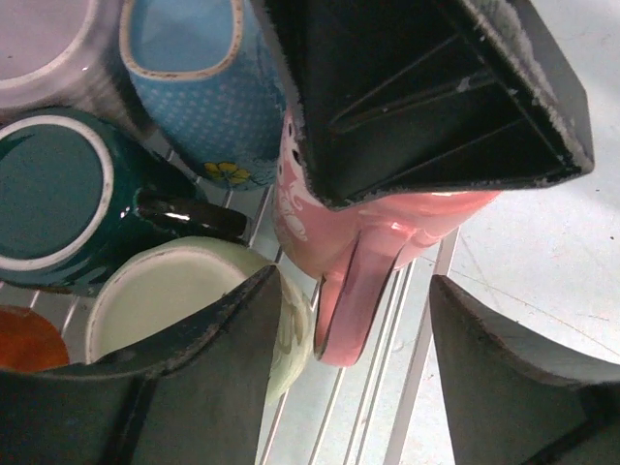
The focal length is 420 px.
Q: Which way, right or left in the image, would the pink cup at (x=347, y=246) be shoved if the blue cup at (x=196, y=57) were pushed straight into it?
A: right
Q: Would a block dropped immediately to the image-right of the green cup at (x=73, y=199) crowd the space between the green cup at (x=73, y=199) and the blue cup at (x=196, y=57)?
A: yes
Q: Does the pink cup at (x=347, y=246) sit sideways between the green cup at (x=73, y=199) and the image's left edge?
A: no
